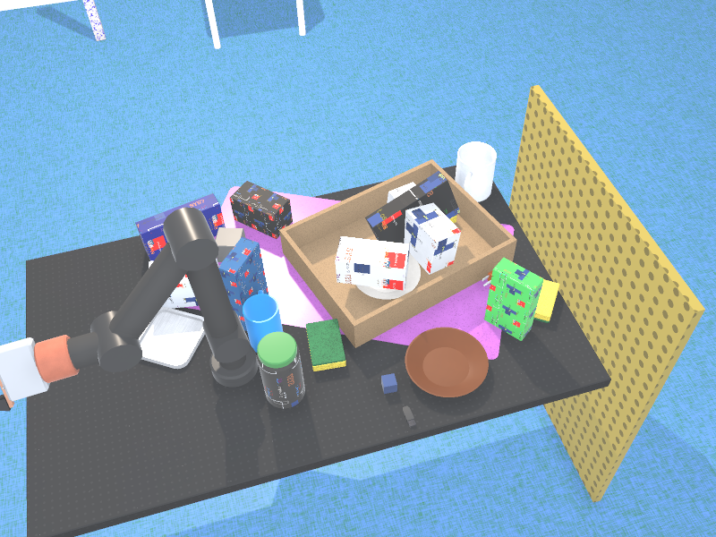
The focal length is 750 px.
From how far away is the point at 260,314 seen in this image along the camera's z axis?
148.2 cm

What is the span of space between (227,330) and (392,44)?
225.5 centimetres

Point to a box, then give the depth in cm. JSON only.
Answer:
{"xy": [429, 234], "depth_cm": 148.3}

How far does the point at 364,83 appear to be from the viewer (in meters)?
3.085

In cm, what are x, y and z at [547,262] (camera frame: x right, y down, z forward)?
(46.9, -1.4, 185.0)

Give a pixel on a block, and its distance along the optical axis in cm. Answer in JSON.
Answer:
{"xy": [388, 383], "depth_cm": 139.8}

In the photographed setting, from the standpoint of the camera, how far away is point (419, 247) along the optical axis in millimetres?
1533

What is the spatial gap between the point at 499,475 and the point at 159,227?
1090 millimetres

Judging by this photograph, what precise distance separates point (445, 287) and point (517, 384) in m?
0.242

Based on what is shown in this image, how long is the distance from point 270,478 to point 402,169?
1.630 meters

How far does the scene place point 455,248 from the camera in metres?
1.525

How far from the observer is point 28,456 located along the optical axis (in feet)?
4.432

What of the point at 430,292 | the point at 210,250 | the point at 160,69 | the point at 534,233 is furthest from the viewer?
the point at 160,69

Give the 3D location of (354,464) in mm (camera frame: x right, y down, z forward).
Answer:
(-8, 525, 2007)

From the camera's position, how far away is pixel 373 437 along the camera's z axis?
1356mm

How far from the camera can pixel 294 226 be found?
1594mm

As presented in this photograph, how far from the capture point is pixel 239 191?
1.672 m

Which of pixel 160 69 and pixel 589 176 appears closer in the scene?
pixel 589 176

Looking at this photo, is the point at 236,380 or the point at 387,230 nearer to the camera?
the point at 236,380
